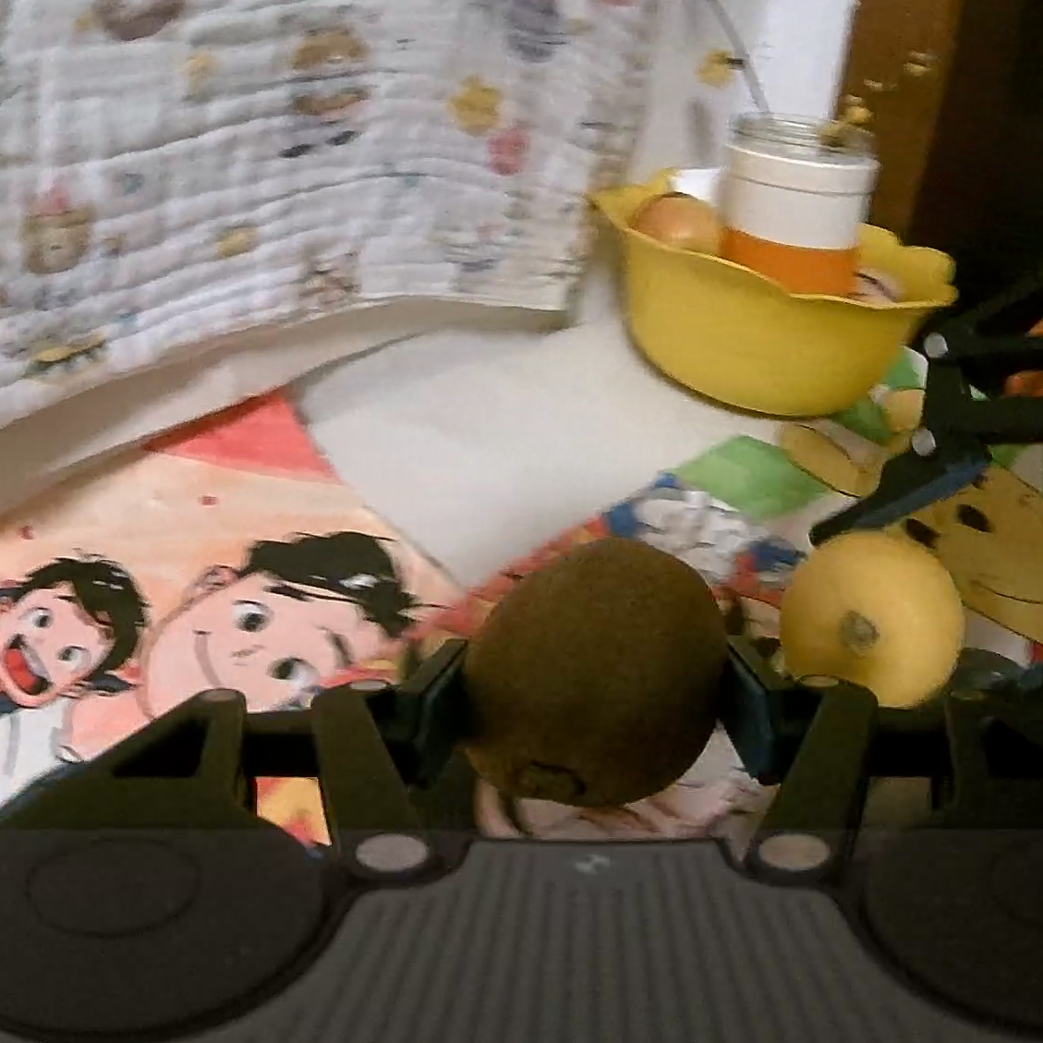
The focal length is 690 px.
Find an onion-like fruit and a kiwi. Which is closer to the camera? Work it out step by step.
Onion-like fruit: at (678, 222), depth ≈ 35.5 cm
Kiwi: at (596, 679), depth ≈ 12.4 cm
Compare the depths: 12.4 < 35.5
Closer to the camera: kiwi
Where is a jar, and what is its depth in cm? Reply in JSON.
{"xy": [798, 211], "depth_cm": 32.7}
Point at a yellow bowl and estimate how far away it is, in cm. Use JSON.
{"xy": [763, 337], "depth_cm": 33.4}
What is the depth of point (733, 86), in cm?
37.4
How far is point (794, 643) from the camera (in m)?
0.180
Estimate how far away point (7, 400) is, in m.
0.177
